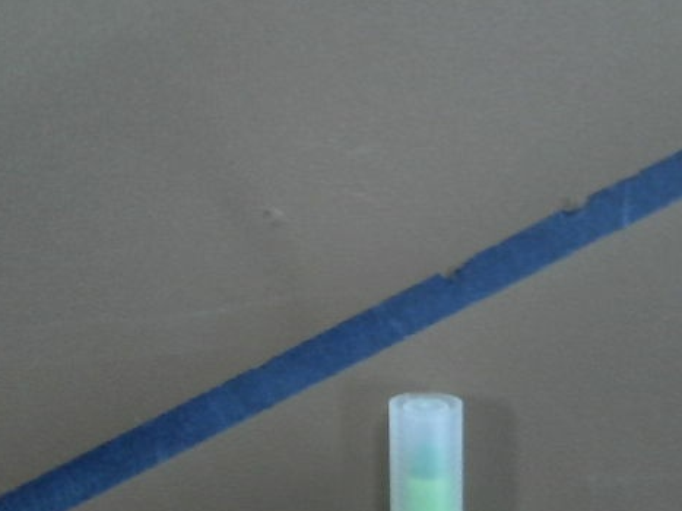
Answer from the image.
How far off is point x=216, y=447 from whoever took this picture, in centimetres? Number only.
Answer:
15.6
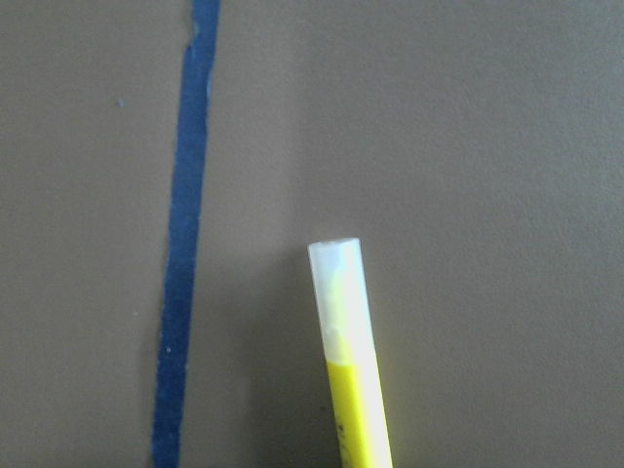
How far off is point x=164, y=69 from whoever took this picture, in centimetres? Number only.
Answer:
14.2
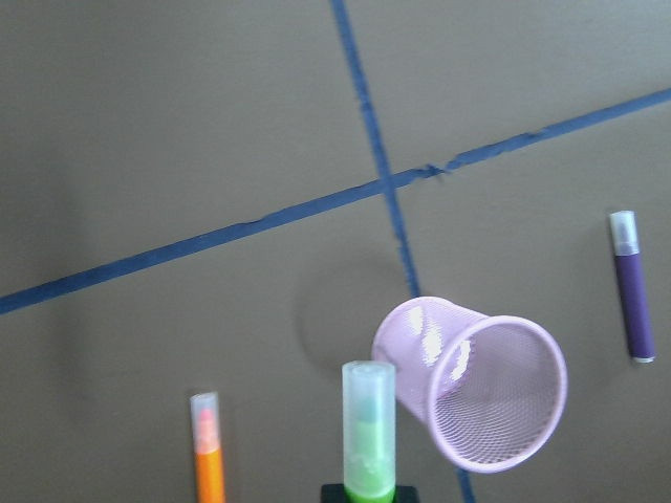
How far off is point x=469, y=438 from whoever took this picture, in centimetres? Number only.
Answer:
30.2
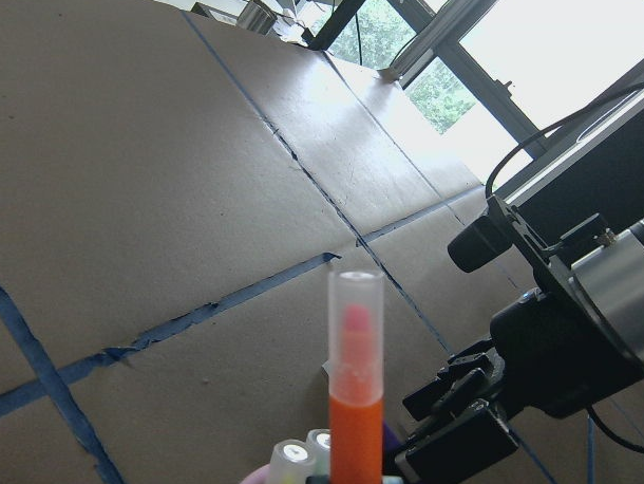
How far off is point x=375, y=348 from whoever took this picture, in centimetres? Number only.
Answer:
12.7
